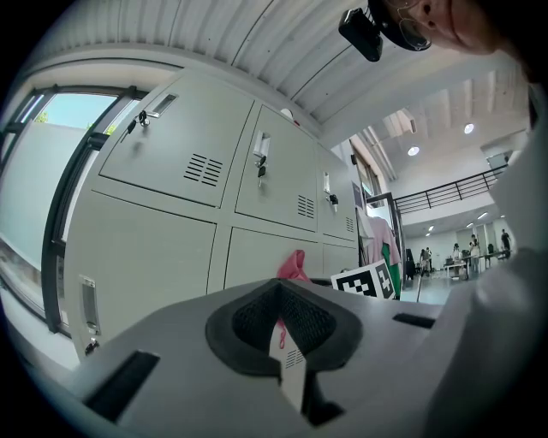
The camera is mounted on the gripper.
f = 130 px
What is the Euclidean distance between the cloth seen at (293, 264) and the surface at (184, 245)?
Straight line: 22 cm.
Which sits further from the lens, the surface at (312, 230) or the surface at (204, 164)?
It would be the surface at (312, 230).
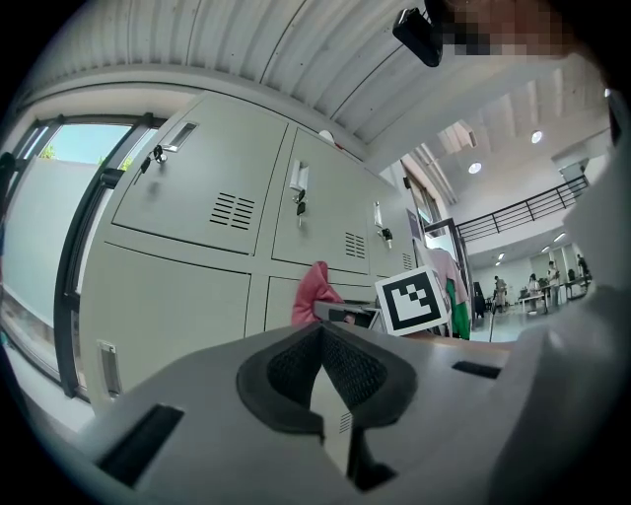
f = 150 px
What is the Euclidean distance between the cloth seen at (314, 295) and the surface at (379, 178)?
Straight line: 58 cm.
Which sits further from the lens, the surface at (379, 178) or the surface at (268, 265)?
It would be the surface at (379, 178).
